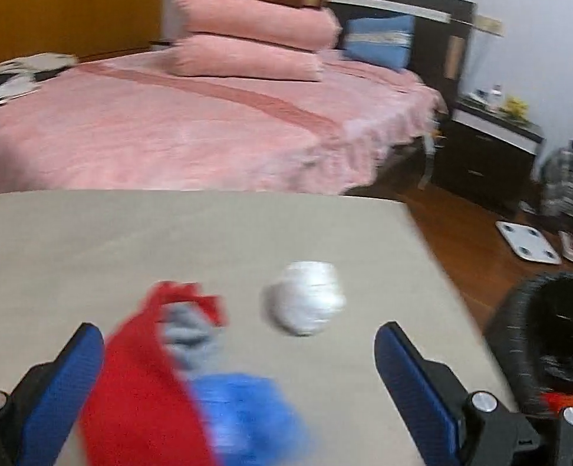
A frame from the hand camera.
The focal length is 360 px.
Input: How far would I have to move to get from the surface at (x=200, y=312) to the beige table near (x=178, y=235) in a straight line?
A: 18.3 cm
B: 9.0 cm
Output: A
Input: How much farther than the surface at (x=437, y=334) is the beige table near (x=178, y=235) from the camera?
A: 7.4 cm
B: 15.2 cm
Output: A
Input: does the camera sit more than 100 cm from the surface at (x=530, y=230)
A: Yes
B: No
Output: A
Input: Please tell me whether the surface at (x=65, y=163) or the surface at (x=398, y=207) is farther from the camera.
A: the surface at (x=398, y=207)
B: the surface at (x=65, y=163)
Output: B
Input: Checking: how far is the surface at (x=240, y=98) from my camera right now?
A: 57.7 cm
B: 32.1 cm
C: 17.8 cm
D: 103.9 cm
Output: D
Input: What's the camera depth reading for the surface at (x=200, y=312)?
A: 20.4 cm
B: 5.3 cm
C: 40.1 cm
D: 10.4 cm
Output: A
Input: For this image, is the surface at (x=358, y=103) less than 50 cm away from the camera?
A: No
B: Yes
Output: A
